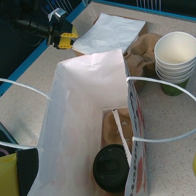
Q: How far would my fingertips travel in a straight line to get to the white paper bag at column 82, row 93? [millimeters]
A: It measures 264mm.
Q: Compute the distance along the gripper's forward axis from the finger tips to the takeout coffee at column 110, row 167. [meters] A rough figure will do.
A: Close to 0.15m.
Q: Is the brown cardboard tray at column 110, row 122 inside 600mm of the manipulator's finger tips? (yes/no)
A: yes
